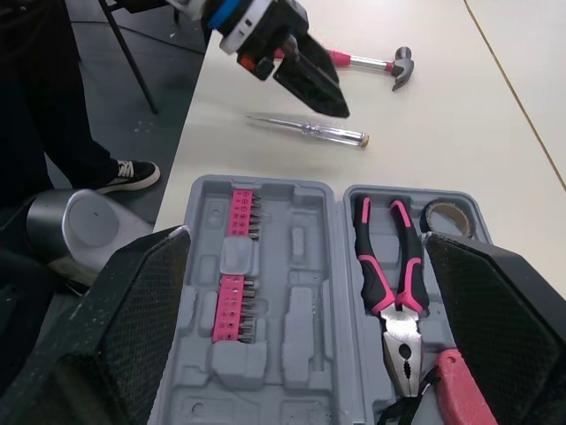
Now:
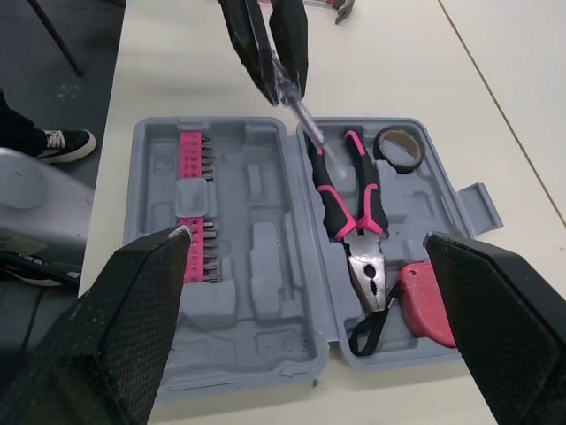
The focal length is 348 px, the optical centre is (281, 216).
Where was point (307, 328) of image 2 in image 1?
[333, 404]
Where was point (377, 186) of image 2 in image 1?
[420, 260]
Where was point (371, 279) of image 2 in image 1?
[406, 360]
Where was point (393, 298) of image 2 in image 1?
[428, 385]
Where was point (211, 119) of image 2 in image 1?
[264, 180]
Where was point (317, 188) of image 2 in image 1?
[358, 257]
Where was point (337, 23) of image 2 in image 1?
[394, 90]
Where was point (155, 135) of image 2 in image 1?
[210, 190]
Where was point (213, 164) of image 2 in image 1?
[260, 223]
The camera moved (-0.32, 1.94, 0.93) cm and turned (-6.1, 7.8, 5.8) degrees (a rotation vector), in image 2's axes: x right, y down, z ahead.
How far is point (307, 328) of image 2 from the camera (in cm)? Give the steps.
In image 1: (333, 404)
Lens distortion: small
Corrected for the turn = (333, 404) rotated by (6.1, -7.8, -5.8) degrees = (300, 353)
Parallax in y = 353 − 328 = 25 px
Pixels from centre = 353 − 216 = 137 px
Depth = (focal length × move down − pixels from centre × move ahead) ÷ parallax = (348 × 1.94 − 137 × 0.93) ÷ 25 = (675.12 − 127.41) ÷ 25 = 547.71 ÷ 25 = 21.9 cm
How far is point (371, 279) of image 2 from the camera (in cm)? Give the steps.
In image 1: (406, 360)
Lens distortion: small
Corrected for the turn = (406, 360) rotated by (6.1, -7.8, -5.8) degrees = (362, 304)
Parallax in y = 304 − 279 = 25 px
Pixels from centre = 304 − 216 = 88 px
Depth = (focal length × move down − pixels from centre × move ahead) ÷ parallax = (348 × 1.94 − 88 × 0.93) ÷ 25 = (675.12 − 81.84) ÷ 25 = 593.28 ÷ 25 = 23.7 cm
